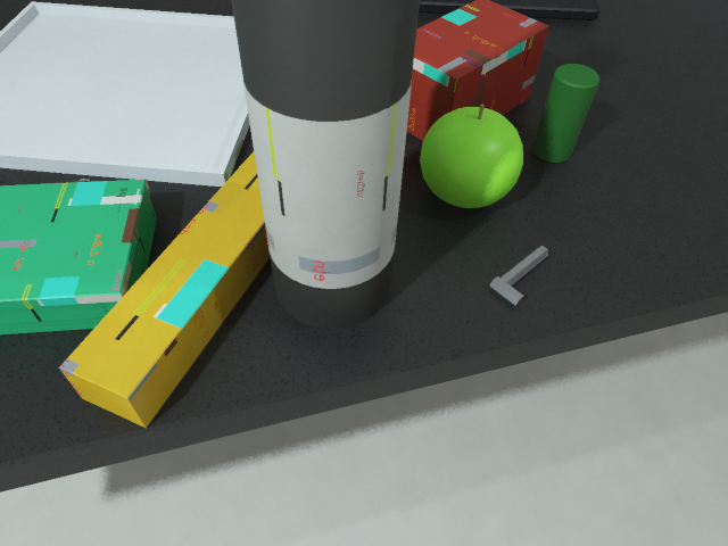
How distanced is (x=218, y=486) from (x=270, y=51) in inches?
33.98

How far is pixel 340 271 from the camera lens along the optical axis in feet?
0.998

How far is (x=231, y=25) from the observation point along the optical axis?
1.886 ft

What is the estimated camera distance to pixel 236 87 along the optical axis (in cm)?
50.8

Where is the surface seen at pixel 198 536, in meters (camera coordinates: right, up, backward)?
(-0.258, -0.411, -0.880)

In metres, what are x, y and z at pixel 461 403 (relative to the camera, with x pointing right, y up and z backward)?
(0.179, -0.240, -1.039)

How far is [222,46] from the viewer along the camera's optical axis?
0.553 meters

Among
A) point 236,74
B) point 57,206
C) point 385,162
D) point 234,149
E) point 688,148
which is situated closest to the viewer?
point 385,162

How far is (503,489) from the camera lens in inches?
36.97

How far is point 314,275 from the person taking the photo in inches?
12.11

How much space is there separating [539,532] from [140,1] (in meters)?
0.926

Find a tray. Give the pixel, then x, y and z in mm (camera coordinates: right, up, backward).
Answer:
(122, 93), at (-213, 158, -496)

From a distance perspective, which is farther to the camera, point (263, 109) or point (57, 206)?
point (57, 206)

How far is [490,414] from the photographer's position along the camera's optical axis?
3.365 ft

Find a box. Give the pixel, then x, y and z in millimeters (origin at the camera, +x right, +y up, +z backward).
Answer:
(174, 305), at (-105, -18, -311)

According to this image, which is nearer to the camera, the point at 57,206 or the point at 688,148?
the point at 57,206

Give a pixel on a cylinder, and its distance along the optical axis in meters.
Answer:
[564, 112], 0.419 meters

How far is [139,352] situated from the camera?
291mm

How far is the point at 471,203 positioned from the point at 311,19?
21.6 cm

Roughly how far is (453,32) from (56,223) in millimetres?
324
